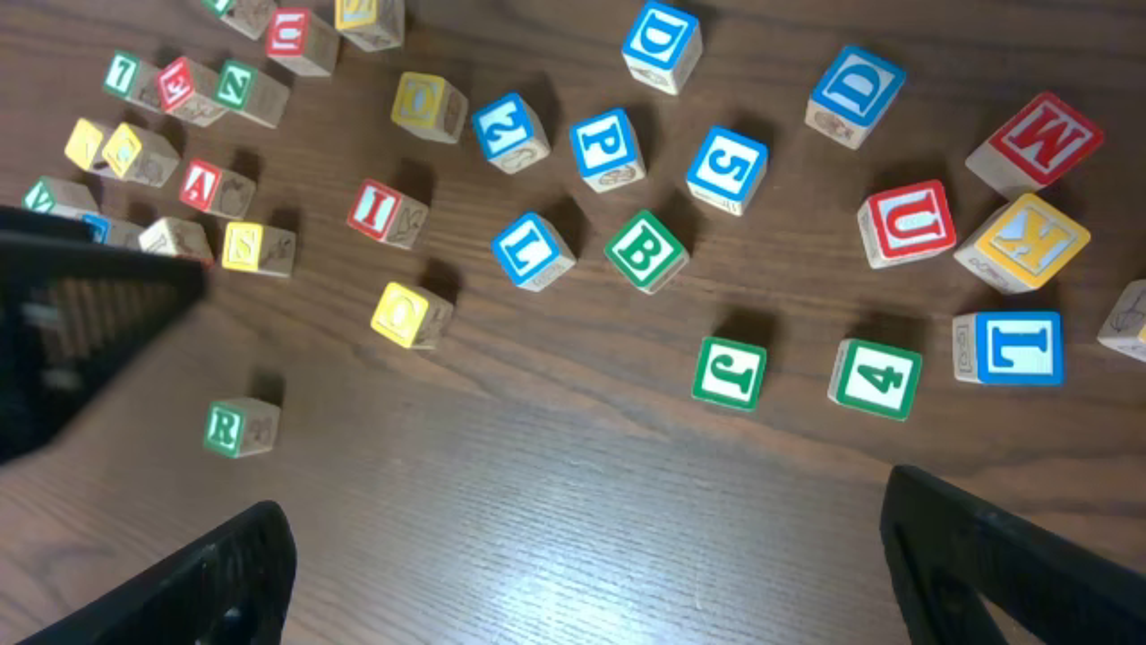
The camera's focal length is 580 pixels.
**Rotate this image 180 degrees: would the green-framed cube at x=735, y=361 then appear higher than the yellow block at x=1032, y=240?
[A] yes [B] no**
A

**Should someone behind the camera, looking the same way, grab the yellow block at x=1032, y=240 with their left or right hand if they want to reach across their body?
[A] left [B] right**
A

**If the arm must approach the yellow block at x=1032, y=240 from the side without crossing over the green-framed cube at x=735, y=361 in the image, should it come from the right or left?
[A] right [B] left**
A

